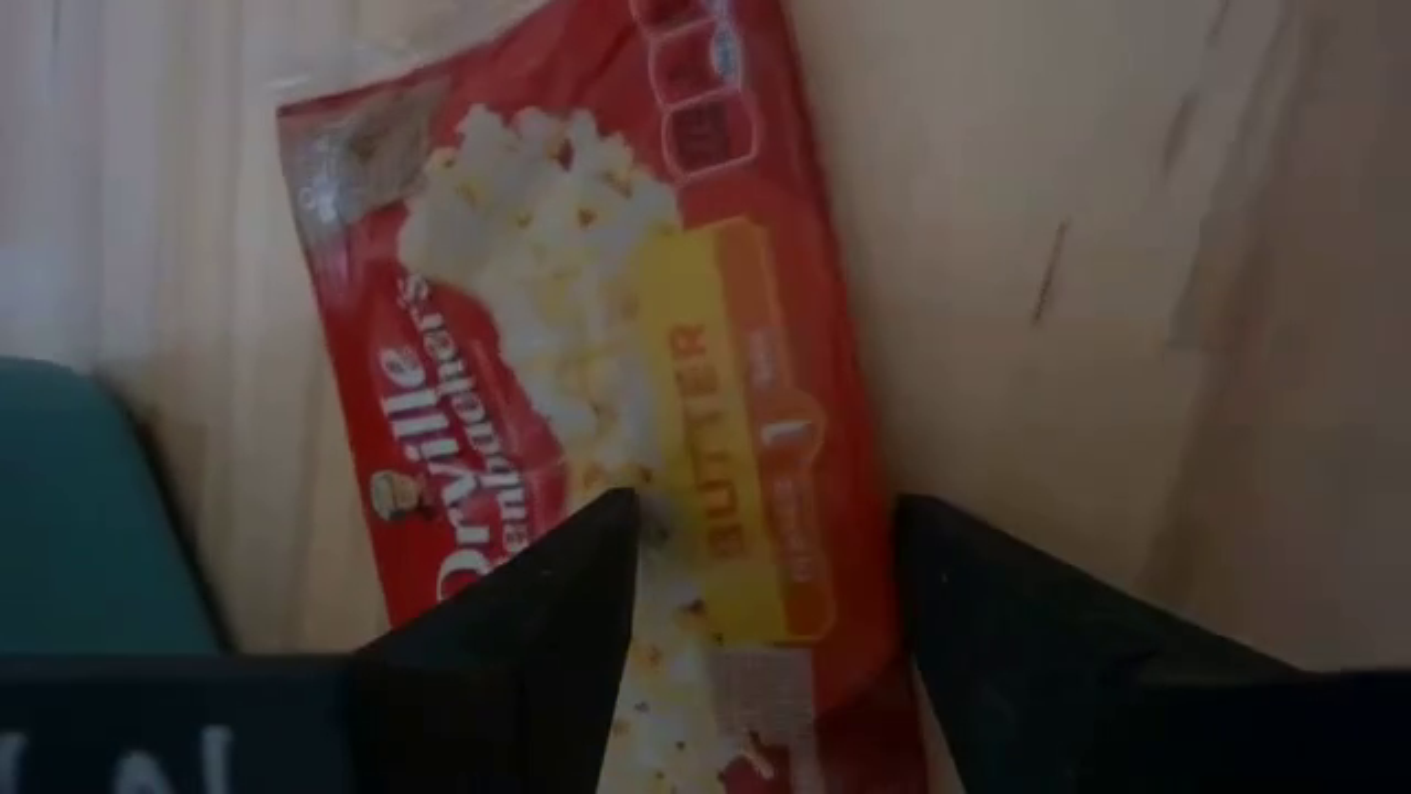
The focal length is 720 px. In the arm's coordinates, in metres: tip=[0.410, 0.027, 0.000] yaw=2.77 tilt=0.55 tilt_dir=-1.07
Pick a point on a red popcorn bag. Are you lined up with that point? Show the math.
Red popcorn bag: at (596, 398)
Where the gripper would land: (777, 529)
Error right in the image ~ -0.029 m
Error up in the image ~ 0.020 m
Image right, in the arm's axes = (cos(yaw), sin(yaw)) = (cos(2.77), sin(2.77)) = (-0.932, 0.363)
Image up, in the arm's axes = (-sin(yaw), cos(yaw)) = (-0.363, -0.932)
Move = error right * image right + error up * image up = -0.029 * (-0.932, 0.363) + 0.020 * (-0.363, -0.932) = (0.020, -0.029) m
New position = tip + move = (0.410, 0.027) + (0.020, -0.029) = (0.430, -0.002) m
Length of the move = sqrt(0.020**2 + (-0.029)**2) = 0.035 m
Lined up (within 0.02 m)? 0.035 >= 0.02, so no
